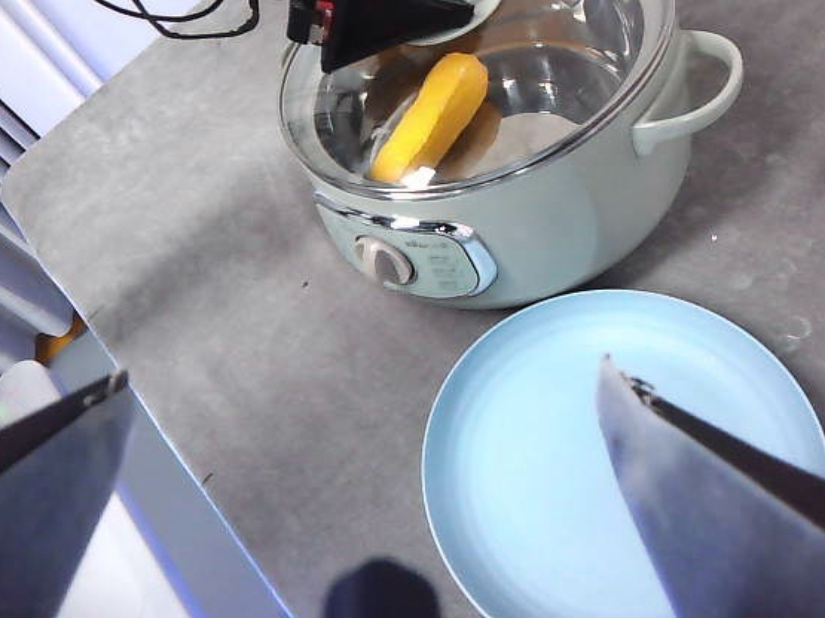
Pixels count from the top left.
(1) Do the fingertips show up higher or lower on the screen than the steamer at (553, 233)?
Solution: Lower
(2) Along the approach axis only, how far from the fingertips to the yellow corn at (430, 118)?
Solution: 13.7 inches
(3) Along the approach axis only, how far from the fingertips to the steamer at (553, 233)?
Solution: 9.1 inches
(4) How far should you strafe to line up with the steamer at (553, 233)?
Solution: Right by 4.0 inches
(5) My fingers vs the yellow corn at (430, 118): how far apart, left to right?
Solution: Right by 1.6 inches
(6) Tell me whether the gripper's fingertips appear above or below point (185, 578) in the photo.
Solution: Above
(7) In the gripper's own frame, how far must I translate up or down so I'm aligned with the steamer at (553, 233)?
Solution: Down by 1.9 inches
